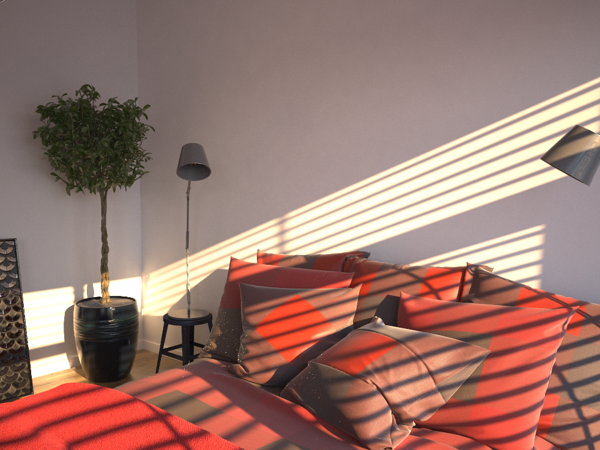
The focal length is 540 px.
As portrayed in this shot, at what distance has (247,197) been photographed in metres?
3.66

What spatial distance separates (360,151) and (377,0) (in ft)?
2.61

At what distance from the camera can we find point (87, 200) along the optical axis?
4.04 metres

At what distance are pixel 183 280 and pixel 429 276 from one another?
217 centimetres

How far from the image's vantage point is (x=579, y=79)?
7.86ft

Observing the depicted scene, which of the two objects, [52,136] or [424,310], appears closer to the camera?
[424,310]

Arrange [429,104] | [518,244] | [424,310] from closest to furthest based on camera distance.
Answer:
[424,310]
[518,244]
[429,104]

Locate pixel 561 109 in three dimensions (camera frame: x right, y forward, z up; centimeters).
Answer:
(116, 244, 51)

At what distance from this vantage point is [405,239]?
2942 millimetres

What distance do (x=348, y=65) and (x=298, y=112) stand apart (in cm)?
43

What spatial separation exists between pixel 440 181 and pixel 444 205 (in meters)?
0.13

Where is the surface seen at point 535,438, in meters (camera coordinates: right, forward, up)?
(0.87, 1.97, -0.79)

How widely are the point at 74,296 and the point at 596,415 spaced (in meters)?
3.43

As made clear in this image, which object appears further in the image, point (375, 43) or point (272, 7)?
point (272, 7)

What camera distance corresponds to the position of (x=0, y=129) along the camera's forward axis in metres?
3.54

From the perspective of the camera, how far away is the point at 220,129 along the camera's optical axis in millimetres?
3788

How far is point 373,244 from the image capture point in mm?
3070

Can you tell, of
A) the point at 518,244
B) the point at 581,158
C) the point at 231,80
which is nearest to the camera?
the point at 581,158

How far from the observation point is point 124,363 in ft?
12.2

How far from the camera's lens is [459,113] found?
8.96 feet

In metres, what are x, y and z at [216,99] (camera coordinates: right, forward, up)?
(-0.58, 3.80, 0.86)

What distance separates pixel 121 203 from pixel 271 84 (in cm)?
163

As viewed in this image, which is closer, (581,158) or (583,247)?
(581,158)
